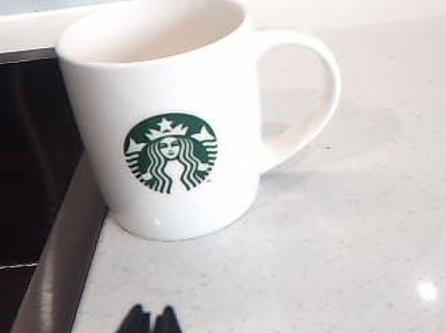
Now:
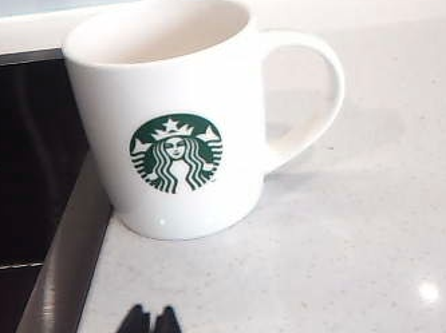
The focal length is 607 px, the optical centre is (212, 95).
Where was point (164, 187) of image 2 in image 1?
[158, 188]
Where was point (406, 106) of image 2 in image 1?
[403, 105]
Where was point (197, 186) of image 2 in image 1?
[192, 186]
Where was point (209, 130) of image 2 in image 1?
[204, 130]
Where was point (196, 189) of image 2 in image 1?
[191, 189]
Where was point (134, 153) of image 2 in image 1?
[128, 153]
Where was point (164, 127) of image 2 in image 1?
[158, 127]
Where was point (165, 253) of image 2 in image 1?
[160, 254]
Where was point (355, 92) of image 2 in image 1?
[352, 92]
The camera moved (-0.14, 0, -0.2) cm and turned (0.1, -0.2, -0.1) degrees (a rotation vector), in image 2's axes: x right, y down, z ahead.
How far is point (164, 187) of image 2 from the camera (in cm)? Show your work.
Match in image 1: (158, 188)
Lens distortion: small
Without the rotation = (158, 188) rotated by (-0.1, 0.2, 0.1) degrees = (160, 189)
Parallax in x = 160 - 164 = -4 px, too small to triangulate
Estimated depth ≈ 26.3 cm
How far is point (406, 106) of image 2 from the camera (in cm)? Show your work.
Match in image 1: (403, 105)
Lens distortion: small
Without the rotation = (403, 105) rotated by (-0.1, 0.2, 0.1) degrees = (405, 106)
Parallax in x = 405 - 406 = -1 px, too small to triangulate
Estimated depth ≈ 35.6 cm
